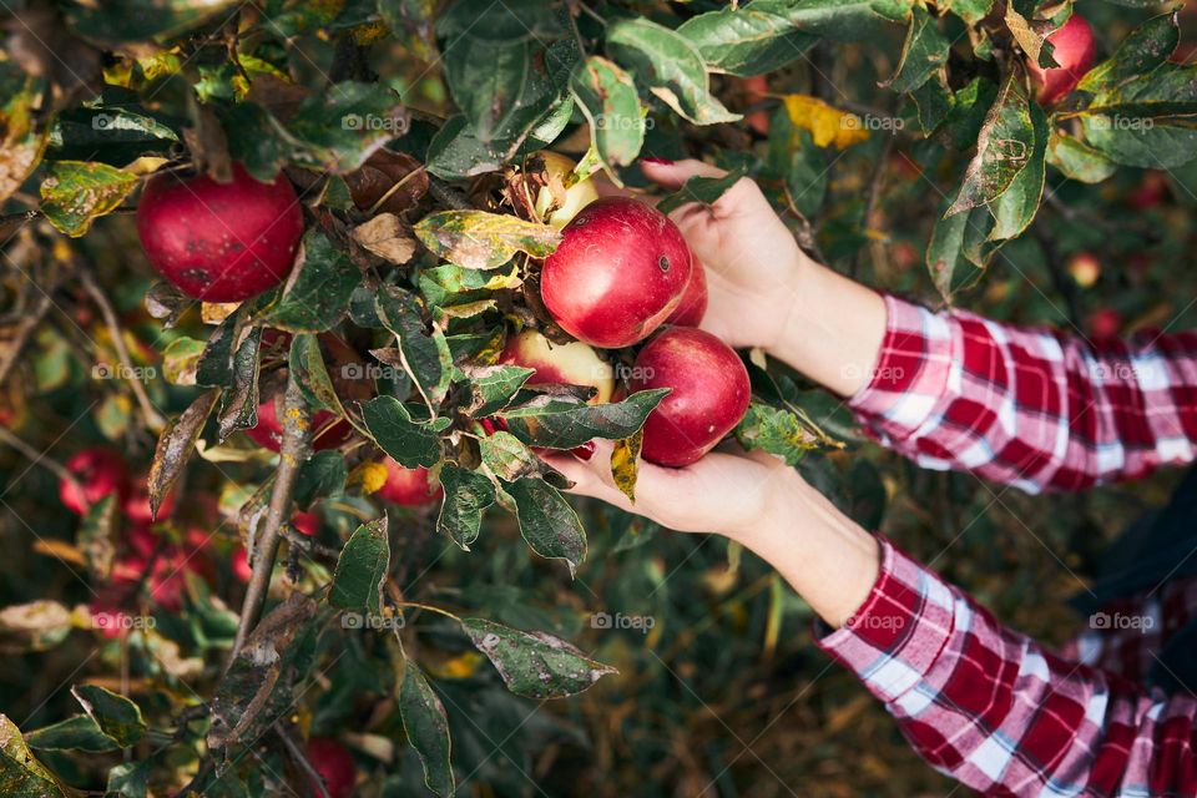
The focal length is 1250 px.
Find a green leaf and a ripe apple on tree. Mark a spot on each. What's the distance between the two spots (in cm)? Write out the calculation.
Green leaf: at (581, 420), depth ≈ 60.3 cm
Ripe apple on tree: at (220, 233), depth ≈ 57.3 cm
Offset across the image ≈ 18.6 cm
Depth offset = 60.3 - 57.3 = 3.0 cm
Straight-line distance = √(offset across the image² + depth offset²) = √(18.6² + 3.0²) = 18.8 cm
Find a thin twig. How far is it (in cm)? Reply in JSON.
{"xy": [276, 509], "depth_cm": 65.5}
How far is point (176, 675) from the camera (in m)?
0.868
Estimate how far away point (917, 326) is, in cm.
88.6
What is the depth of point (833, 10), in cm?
62.4
